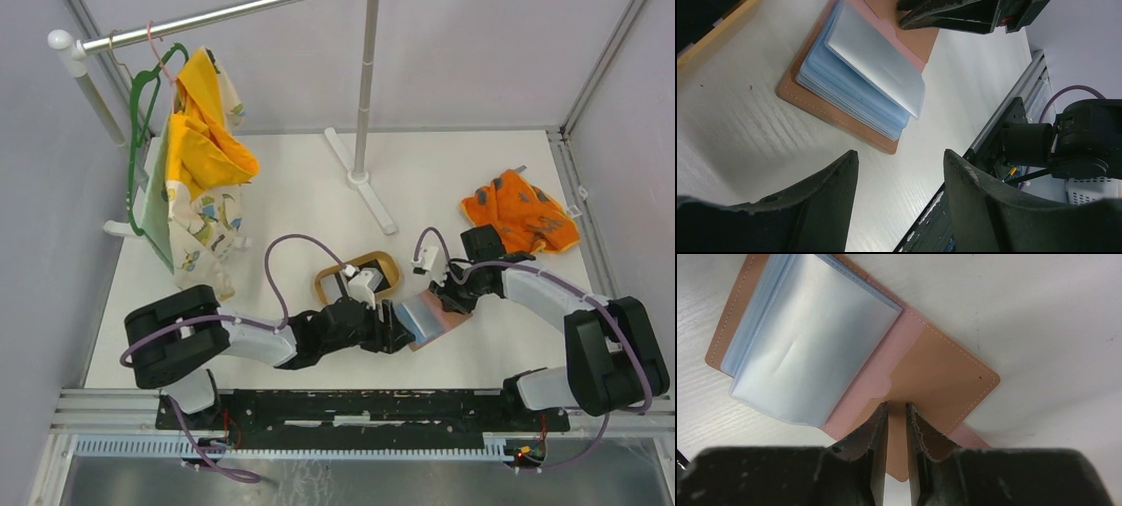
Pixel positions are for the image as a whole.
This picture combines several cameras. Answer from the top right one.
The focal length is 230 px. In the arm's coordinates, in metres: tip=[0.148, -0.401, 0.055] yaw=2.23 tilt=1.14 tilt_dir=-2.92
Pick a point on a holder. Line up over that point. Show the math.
Holder: at (850, 100)
Where the gripper would land: (861, 153)
Error right in the image ≈ -0.017 m
Error up in the image ≈ 0.040 m
Image right, in the arm's axes = (cos(yaw), sin(yaw)) = (cos(2.23), sin(2.23)) = (-0.612, 0.790)
Image up, in the arm's axes = (-sin(yaw), cos(yaw)) = (-0.790, -0.612)
Move = error right · image right + error up · image up = -0.017 · (-0.612, 0.790) + 0.040 · (-0.790, -0.612) = (-0.021, -0.038) m
New position = tip + move = (0.148, -0.401) + (-0.021, -0.038) = (0.127, -0.439) m
Length of the move = √((-0.021)² + (-0.038)²) = 0.043 m
Lined up to begin with (within 0.02 m)? 0.043 ≥ 0.02, so no
